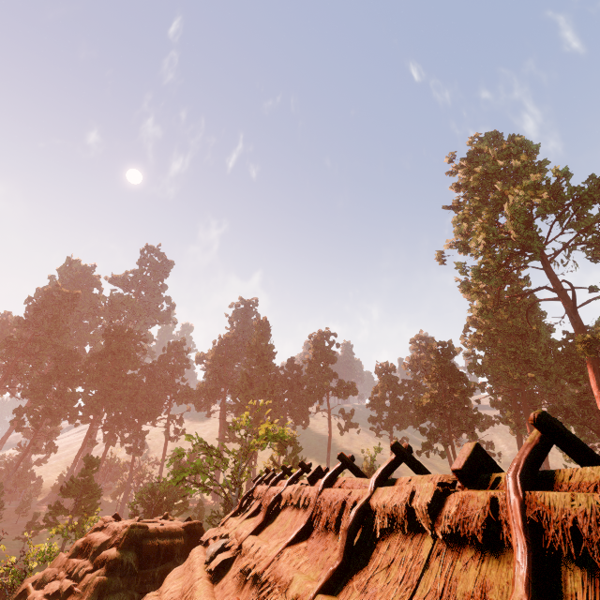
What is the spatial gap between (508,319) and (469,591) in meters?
52.5

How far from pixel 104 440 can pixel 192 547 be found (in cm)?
4785

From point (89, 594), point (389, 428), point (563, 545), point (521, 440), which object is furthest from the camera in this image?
point (389, 428)

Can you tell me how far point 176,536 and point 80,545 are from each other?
386 centimetres

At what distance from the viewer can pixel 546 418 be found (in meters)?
2.18

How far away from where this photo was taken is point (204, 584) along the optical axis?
18.3 ft

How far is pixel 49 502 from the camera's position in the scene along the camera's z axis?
167ft

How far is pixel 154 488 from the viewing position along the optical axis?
30688 millimetres

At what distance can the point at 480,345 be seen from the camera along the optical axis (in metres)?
44.4

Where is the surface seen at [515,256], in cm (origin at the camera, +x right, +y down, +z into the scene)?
(2477, -502, 3453)

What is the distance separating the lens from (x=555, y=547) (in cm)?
171

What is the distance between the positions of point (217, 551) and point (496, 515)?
680 cm

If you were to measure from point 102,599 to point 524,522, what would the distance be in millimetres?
13110

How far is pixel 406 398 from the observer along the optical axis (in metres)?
51.5

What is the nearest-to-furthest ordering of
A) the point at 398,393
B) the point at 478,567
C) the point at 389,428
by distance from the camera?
the point at 478,567 → the point at 389,428 → the point at 398,393

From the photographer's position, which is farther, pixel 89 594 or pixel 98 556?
pixel 98 556

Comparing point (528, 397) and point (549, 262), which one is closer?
point (549, 262)

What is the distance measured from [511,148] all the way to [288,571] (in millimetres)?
47620

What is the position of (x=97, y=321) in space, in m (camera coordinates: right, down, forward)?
(-46.94, 4.88, 69.38)

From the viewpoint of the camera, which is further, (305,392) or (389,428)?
(305,392)

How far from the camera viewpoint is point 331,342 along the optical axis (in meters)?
60.3

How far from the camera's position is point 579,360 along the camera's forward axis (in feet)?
127

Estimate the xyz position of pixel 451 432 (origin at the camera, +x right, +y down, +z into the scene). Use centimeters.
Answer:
(1957, 1715, 3878)
